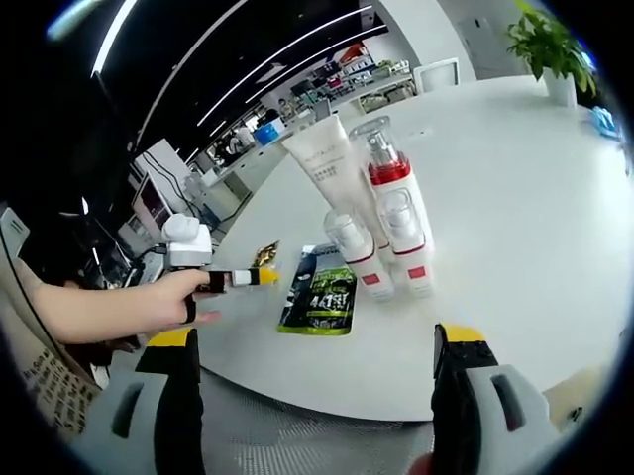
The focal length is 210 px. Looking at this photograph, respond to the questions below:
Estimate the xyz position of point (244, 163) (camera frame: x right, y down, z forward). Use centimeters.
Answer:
(-104.6, -108.3, 282.7)

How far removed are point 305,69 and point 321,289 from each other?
18.137ft

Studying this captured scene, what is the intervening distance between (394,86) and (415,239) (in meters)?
3.966

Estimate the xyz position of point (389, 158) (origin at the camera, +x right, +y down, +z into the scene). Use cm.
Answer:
(6.2, -6.5, 15.7)

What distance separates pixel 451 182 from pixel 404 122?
435 millimetres

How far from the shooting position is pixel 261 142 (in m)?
2.660

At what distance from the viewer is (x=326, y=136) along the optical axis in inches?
6.60

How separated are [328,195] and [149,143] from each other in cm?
499.5

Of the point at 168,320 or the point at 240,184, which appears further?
the point at 240,184

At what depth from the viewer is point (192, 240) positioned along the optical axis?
0.250 metres

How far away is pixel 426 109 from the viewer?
22.78 inches

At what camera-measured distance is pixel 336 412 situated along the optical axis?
0.150 meters

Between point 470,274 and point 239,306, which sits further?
point 239,306

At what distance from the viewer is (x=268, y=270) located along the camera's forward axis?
33.1cm

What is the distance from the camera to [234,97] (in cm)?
418.9

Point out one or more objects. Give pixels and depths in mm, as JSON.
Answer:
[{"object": "pale tube", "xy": [326, 158], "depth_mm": 181}]

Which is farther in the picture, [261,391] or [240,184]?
[240,184]

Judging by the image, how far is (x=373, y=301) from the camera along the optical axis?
227 millimetres
